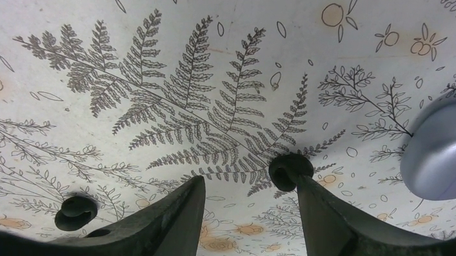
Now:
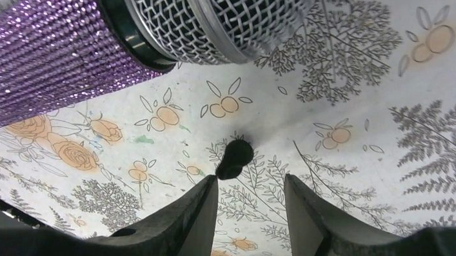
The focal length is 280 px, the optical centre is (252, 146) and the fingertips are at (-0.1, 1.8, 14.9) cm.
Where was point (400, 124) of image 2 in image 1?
[50, 62]
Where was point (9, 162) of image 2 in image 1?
out of view
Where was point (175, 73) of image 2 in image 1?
out of view
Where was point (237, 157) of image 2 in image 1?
out of view
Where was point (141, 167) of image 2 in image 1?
out of view
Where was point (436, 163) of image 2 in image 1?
[135, 110]
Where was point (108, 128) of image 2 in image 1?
out of view
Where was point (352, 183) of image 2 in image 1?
[62, 141]
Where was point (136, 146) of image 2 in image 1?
out of view
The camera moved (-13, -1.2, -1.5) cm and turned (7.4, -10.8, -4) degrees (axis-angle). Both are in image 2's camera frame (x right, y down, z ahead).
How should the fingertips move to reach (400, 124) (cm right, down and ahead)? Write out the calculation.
In image 1: (50, 62)
Lens distortion: small
Without the rotation = (50, 62) rotated by (-7.4, 10.8, 4) degrees = (130, 96)
Parallax in x = 130 - 400 = -270 px
Pixels from centre = 130 - 252 = -122 px
Depth = (focal length * move right - pixels from centre * move ahead) / parallax = (280 * (-13) - (-122) * (-1.5)) / (-270) = (-3640 - 183) / (-270) = -3823 / (-270) = 14.2 cm
Right of the camera = (x - centre x) * depth / focal length = (400 - 252) * 14.2 / 280 = 7.5 cm
Down from the camera = (y - centre y) * depth / focal length = (124 - 146) * 14.2 / 280 = -1.1 cm
From the fingertips = (right, down, depth) - fingertips = (7.5, -1.1, 14.2) - (-0.1, 1.8, 14.9) = (7.6, -2.9, -0.7) cm
Would the fingertips close on that exact spot? no
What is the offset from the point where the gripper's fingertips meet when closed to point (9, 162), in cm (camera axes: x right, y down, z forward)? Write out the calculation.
In image 1: out of view, so can't triangulate
Depth: about 20.1 cm
Right of the camera: about -17.7 cm
Down from the camera: about 1.2 cm
From the fingertips = (right, down, depth) - fingertips = (-17.7, 1.2, 20.1) - (-0.1, 1.8, 14.9) = (-17.6, -0.6, 5.2) cm
Would the fingertips close on that exact spot? no
